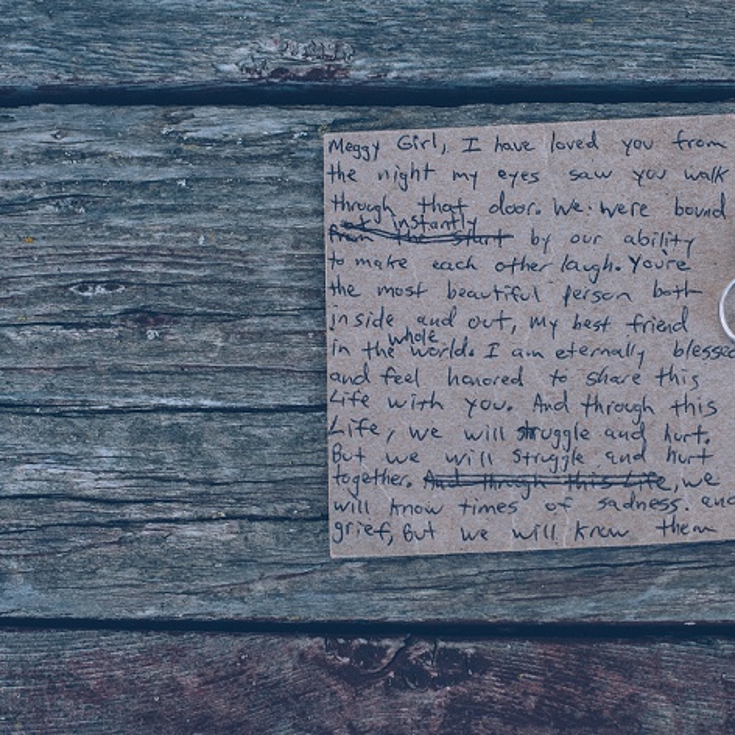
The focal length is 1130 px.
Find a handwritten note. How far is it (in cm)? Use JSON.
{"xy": [539, 340], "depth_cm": 30.5}
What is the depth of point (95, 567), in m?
0.30
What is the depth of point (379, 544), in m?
0.30
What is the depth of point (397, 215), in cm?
30.9
